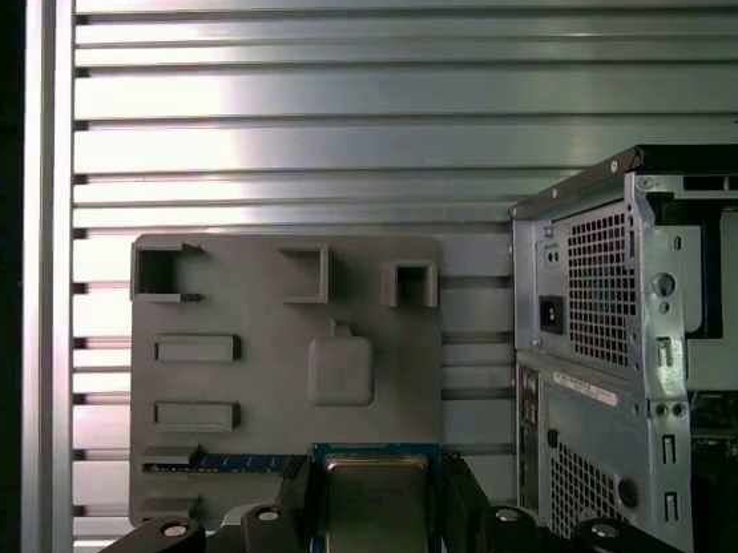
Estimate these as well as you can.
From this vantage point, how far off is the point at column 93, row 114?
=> Around 37.5 centimetres
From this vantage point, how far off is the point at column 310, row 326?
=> Around 37.1 centimetres
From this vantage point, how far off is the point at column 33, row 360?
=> Around 36.8 centimetres
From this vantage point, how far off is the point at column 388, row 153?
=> Around 38.2 centimetres
